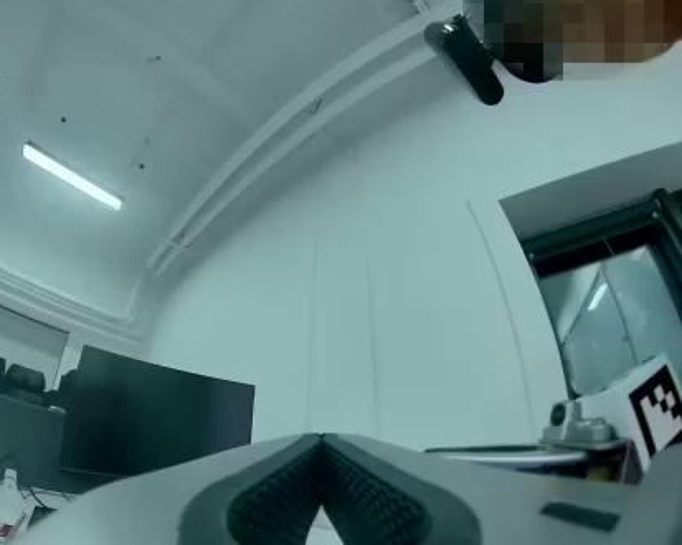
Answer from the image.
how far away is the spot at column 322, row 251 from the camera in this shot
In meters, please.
Approx. 1.37 m.
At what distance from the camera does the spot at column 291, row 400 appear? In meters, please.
Approx. 0.99 m.
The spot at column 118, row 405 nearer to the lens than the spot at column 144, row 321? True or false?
True.
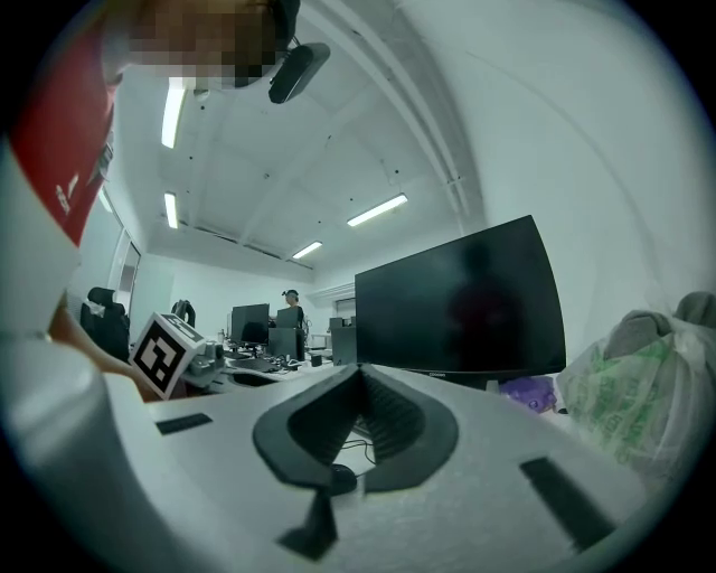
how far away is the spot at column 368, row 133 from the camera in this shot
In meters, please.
Approx. 1.90 m.
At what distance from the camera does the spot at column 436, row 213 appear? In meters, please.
Approx. 3.26 m.
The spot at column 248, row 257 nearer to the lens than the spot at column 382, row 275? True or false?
False.
